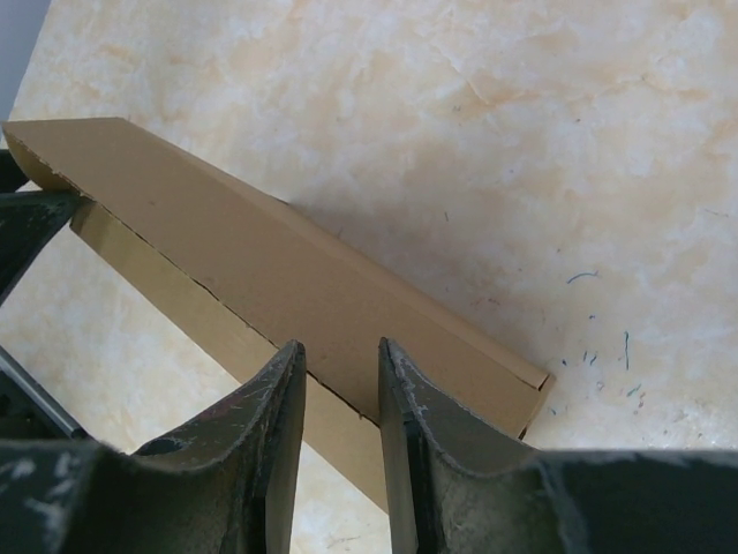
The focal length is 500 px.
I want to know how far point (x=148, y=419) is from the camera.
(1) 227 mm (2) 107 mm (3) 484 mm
3
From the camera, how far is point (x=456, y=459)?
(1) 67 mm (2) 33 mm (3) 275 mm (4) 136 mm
1
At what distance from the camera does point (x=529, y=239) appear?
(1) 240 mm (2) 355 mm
2
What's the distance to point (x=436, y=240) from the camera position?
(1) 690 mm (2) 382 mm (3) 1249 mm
2
